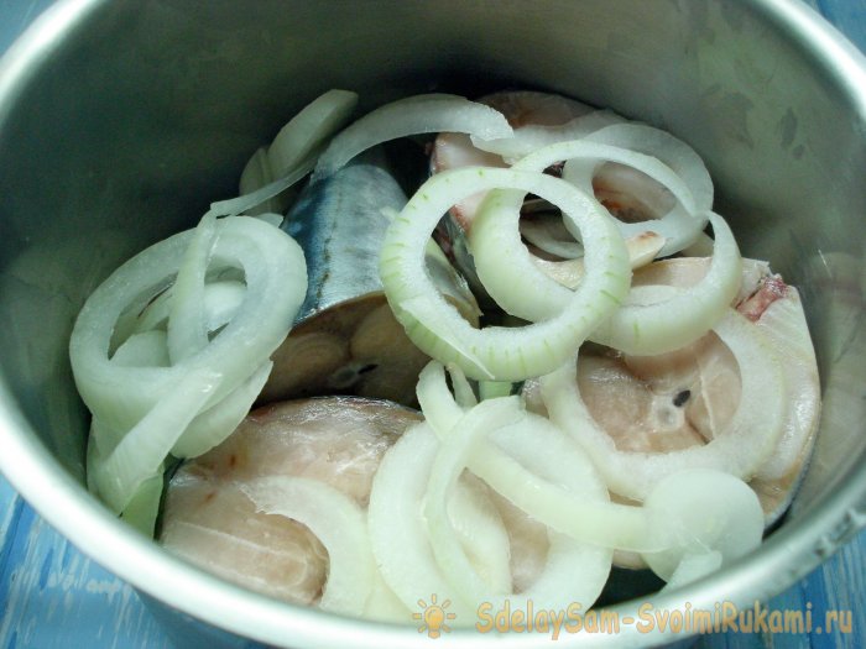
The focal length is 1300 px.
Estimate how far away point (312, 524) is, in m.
0.269
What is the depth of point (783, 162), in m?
0.304
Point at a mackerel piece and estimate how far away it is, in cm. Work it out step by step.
Location: (351, 293)
Opposite edges: (347, 392), (359, 157)
Size in pixels = √((359 - 347)² + (392 - 157)²) = 235 px
True size ≈ 5.5 cm
Depth = focal length × true size / size in pixels = 1300 × 5.5 / 235 = 30.4 cm
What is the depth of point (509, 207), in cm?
28.9
